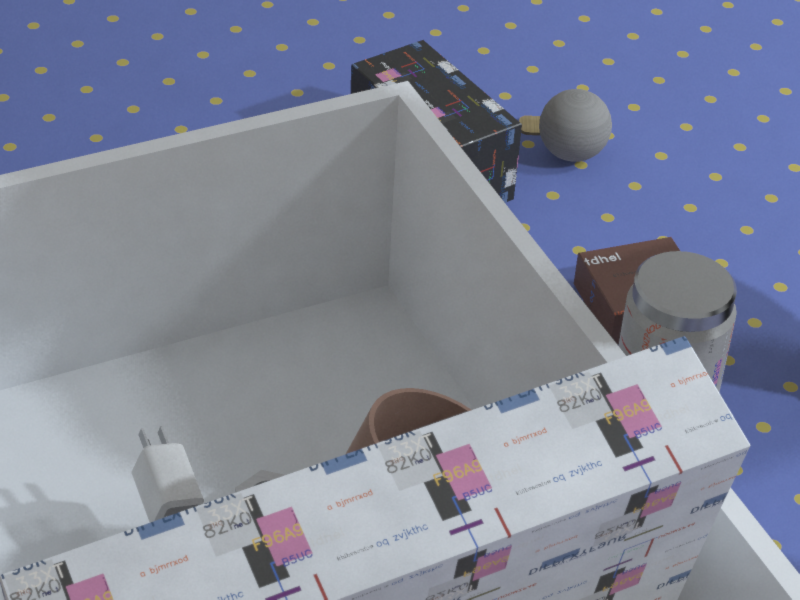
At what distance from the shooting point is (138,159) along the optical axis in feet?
3.882

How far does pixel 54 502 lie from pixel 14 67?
49.0 centimetres

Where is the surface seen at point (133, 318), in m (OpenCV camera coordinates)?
(-0.180, 0.012, 1.267)

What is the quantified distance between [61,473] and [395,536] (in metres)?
0.477

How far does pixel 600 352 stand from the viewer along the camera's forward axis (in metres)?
1.064

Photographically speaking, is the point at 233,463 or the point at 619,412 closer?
the point at 619,412

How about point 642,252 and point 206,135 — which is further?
point 642,252

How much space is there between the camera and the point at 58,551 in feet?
3.783

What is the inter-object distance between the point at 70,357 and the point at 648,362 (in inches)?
21.46

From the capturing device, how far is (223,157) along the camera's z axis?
1.212m

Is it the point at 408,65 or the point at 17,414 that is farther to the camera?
the point at 408,65

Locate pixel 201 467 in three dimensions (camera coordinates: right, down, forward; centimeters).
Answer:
(-12.8, 10.8, 121.1)

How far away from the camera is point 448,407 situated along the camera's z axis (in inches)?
42.02

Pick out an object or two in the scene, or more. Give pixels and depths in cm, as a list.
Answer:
- ball (575, 125): 144.1 cm

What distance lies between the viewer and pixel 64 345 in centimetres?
125.5

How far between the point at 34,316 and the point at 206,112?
0.333 m

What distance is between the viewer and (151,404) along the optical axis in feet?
4.108

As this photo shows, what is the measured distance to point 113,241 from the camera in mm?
1217
